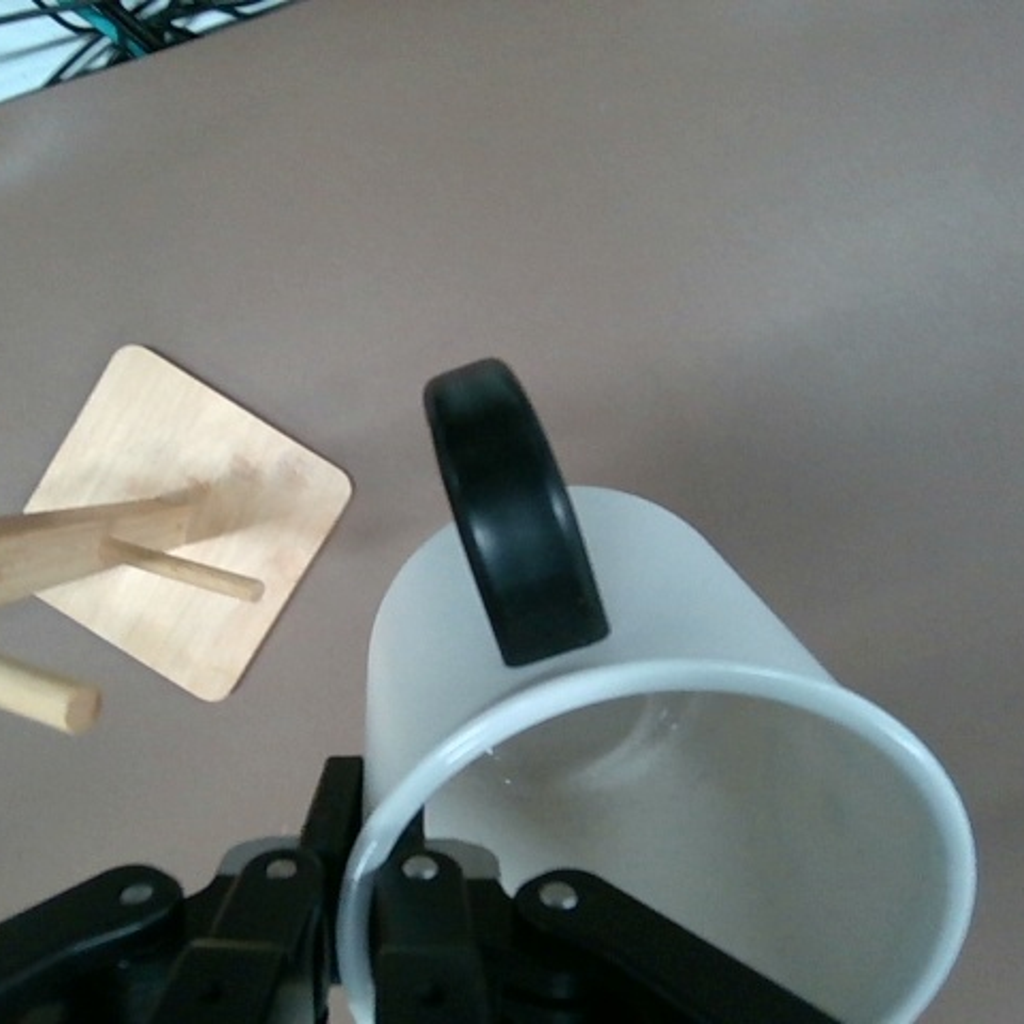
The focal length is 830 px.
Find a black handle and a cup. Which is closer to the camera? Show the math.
Black handle: at (504, 481), depth ≈ 11.7 cm
Cup: at (679, 756), depth ≈ 20.2 cm
Comparison: 11.7 < 20.2
Closer to the camera: black handle
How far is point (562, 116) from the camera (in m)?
0.476
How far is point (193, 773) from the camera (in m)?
0.507
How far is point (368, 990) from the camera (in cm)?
12.4
